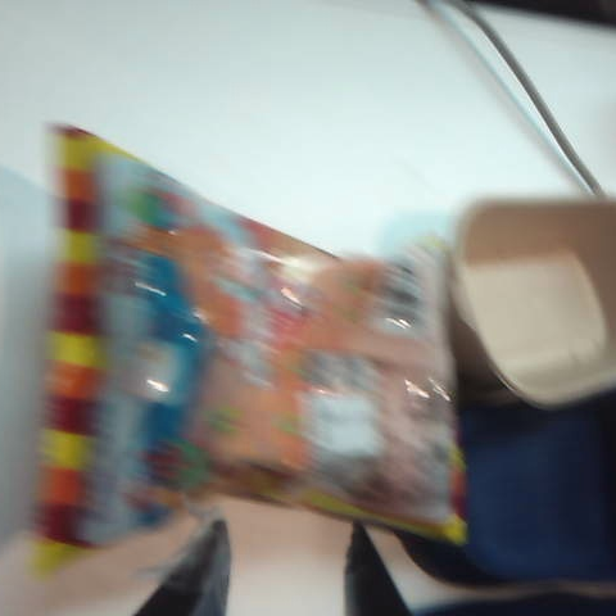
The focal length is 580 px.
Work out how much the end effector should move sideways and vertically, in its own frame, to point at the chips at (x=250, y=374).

It's 2.2 cm to the left and 3.3 cm down.

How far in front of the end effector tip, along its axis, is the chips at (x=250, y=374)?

About 9.4 cm, forward only.

